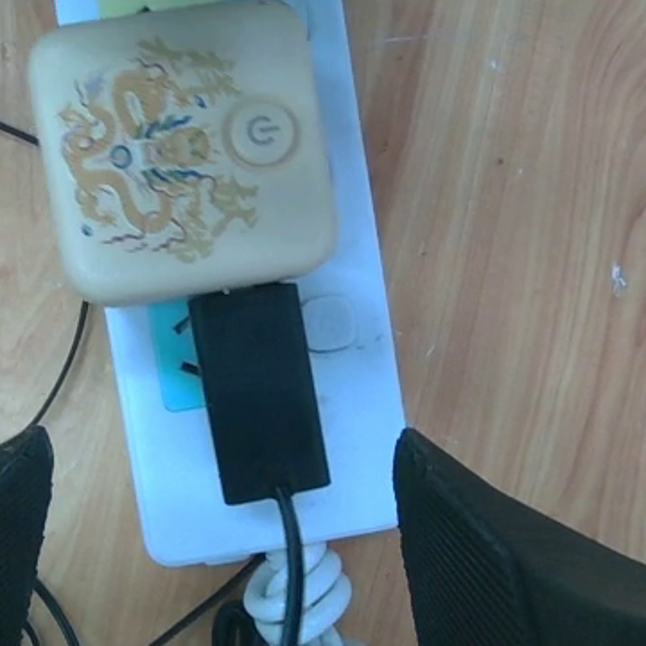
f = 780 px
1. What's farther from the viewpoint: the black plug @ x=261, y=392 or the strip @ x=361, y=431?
Looks like the strip.
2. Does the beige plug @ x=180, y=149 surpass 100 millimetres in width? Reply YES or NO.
NO
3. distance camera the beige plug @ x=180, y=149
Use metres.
Close to 0.153 metres.
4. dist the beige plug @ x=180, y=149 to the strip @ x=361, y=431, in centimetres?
~9.6 centimetres
